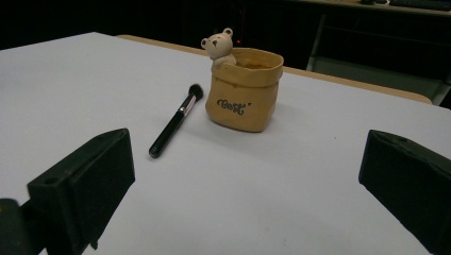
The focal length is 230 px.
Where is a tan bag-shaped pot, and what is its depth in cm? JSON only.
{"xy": [239, 105], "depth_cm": 24.7}
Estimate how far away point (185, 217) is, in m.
0.175
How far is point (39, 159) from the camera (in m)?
0.221
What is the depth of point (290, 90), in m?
0.376
